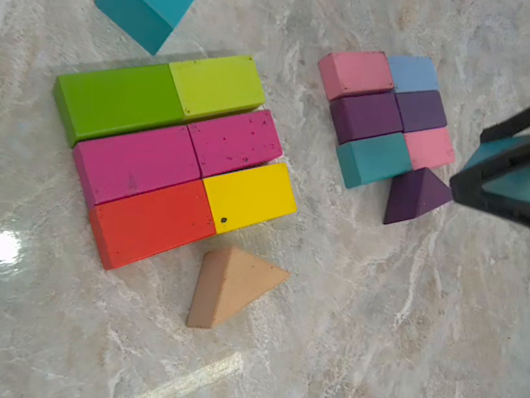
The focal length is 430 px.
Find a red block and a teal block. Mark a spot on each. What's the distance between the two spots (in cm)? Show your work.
Red block: at (145, 224), depth ~ 21.5 cm
Teal block: at (145, 2), depth ~ 22.0 cm
Difference in the image plane ~ 10.6 cm
Depth difference = 22.0 - 21.5 = 0.5 cm
Straight-line distance = sqrt(difference in the image plane**2 + depth difference**2) = sqrt(10.6**2 + 0.5**2) = 10.6 cm
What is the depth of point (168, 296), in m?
0.231
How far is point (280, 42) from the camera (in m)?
0.304
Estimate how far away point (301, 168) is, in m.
0.295
